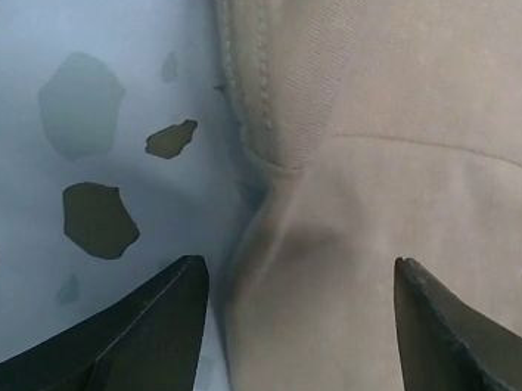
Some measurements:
Would the gripper have to move left or right to meet the tan t-shirt located at (507, 30)?
Right.
How far forward must the end effector still travel before its fingertips come level with the tan t-shirt located at (507, 30)?
67 millimeters.
